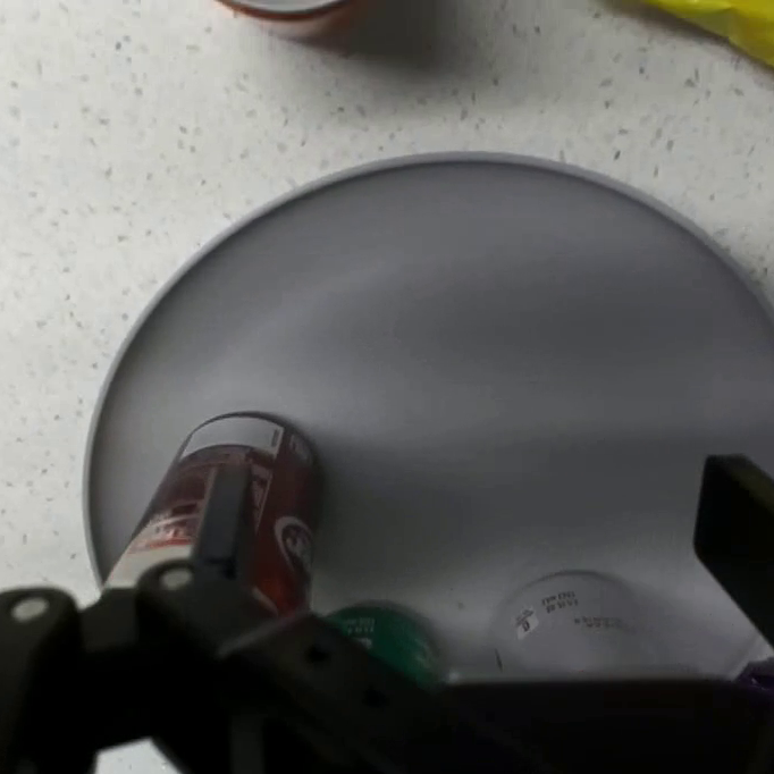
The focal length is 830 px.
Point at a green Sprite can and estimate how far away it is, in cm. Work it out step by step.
Pixel: (390, 633)
Opposite edges: (348, 607), (438, 664)
Span in the image = √((438 − 348)² + (664 − 607)²) = 107 px
Real span ≈ 4.3 cm
Distance = focal length × real span ÷ span in the image = 830 × 4.3 ÷ 107 = 33.4 cm
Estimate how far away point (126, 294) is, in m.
0.29
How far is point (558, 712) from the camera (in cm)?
9.2
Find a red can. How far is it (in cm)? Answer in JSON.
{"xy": [254, 440], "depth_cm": 28.5}
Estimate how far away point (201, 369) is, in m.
0.29
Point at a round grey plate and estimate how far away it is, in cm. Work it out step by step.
Pixel: (512, 342)
Opposite edges: (412, 609), (535, 160)
Span in the image = √((535 − 412)² + (609 − 160)²) = 466 px
Real span ≈ 17.3 cm
Distance = focal length × real span ÷ span in the image = 830 × 17.3 ÷ 466 = 30.8 cm
